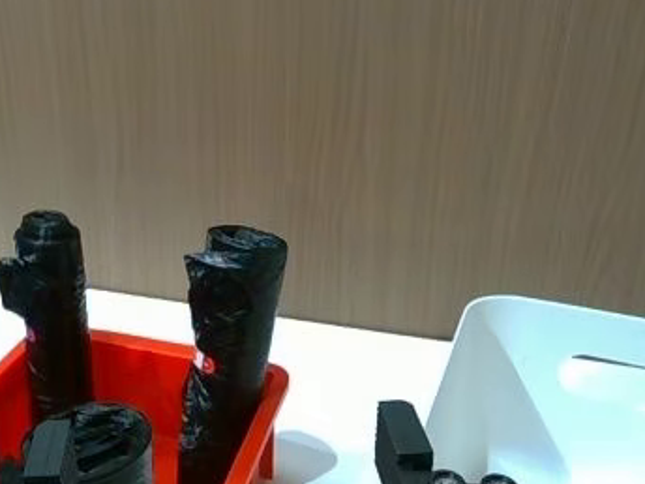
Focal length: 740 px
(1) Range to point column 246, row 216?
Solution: The camera is 62.8 centimeters from point column 246, row 216.
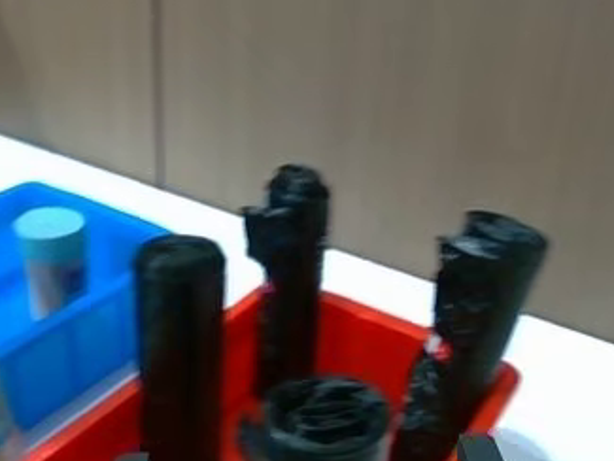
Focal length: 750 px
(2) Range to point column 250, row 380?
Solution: The camera is 49.5 centimeters from point column 250, row 380.
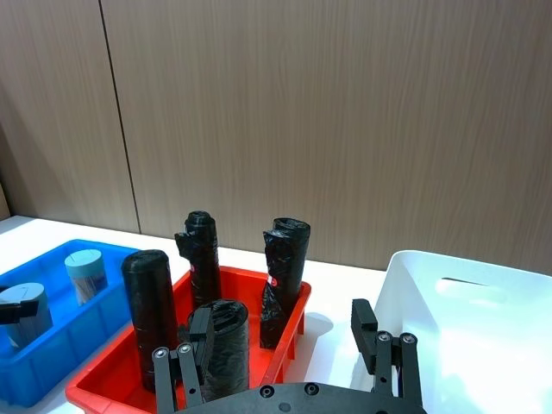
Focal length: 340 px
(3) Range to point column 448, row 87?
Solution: The camera is 47.7 centimeters from point column 448, row 87.
